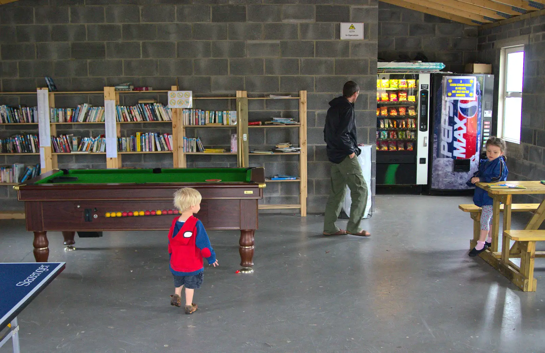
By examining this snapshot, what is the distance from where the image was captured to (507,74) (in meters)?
8.66

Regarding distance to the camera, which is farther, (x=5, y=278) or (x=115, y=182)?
(x=115, y=182)

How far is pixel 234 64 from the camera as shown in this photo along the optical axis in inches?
286

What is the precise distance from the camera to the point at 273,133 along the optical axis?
24.4 ft

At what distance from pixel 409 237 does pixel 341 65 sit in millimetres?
2497

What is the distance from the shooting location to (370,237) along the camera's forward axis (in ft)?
20.1

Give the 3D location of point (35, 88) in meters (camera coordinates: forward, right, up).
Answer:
(7.34, -3.17, 1.18)

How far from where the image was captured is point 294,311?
405 centimetres

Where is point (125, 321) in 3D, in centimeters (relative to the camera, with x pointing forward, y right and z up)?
(388, -104, -103)

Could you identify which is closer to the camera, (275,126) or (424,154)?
(275,126)

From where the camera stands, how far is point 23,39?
7.26 m

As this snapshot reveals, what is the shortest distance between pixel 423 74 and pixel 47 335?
22.5 ft

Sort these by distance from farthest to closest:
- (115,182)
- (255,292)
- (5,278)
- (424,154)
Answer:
(424,154)
(115,182)
(255,292)
(5,278)

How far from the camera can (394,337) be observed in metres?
3.60

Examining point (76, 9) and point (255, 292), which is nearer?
point (255, 292)

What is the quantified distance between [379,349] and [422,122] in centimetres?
595

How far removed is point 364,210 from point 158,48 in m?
3.44

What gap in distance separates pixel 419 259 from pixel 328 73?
118 inches

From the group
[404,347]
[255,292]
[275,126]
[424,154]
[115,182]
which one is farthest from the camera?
[424,154]

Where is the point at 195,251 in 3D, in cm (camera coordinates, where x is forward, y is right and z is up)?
(391, -55, -54)

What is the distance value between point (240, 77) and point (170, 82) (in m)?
0.93

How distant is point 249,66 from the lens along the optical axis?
726 centimetres

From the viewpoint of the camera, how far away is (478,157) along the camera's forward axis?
28.5 ft
